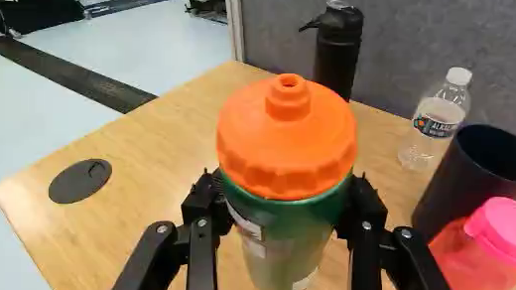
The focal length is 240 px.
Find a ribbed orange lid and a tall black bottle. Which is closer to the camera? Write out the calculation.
Ribbed orange lid: pixel (287, 130), depth: about 9.7 cm
Tall black bottle: pixel (339, 24), depth: about 34.5 cm
Compare the depths: 9.7 < 34.5
Closer: ribbed orange lid
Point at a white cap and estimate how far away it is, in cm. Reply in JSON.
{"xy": [458, 75], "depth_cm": 32.1}
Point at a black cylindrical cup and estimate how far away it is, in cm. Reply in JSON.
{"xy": [467, 173], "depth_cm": 24.2}
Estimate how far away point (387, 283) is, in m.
0.29
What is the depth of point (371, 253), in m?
0.11
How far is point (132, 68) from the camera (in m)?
2.19
